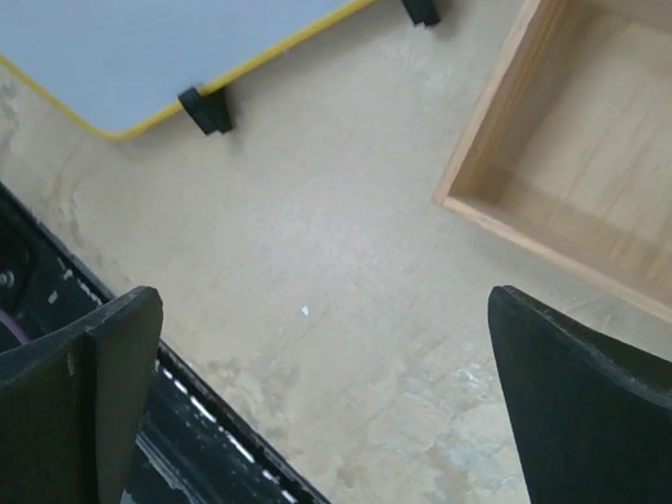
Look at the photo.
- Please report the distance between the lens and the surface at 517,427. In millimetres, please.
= 129
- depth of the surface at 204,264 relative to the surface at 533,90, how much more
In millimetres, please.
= 117
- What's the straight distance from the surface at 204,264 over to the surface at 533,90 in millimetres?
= 243
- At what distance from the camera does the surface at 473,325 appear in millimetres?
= 308
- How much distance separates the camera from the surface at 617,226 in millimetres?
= 267
